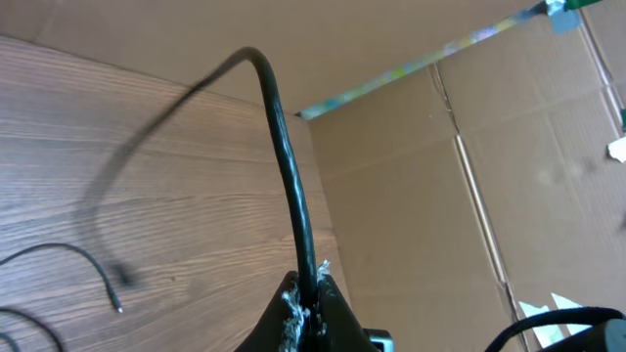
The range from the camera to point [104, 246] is 49.3cm.
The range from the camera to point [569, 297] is 64.6cm.
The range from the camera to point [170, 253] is 57.5cm.
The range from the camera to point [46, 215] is 44.6cm.
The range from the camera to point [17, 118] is 45.1cm.
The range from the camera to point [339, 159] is 102.9cm.
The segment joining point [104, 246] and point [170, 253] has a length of 11.1cm.
